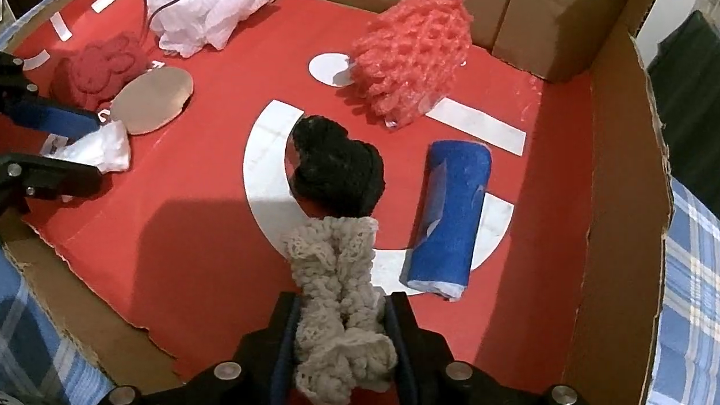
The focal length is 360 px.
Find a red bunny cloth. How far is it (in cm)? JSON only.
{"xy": [408, 57], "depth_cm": 15.1}
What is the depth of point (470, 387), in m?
0.070
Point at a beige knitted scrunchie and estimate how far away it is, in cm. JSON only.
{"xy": [344, 350], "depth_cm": 9.3}
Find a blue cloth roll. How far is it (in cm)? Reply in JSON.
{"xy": [459, 166], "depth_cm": 15.2}
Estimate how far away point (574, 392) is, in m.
0.062
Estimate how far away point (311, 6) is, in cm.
24.0
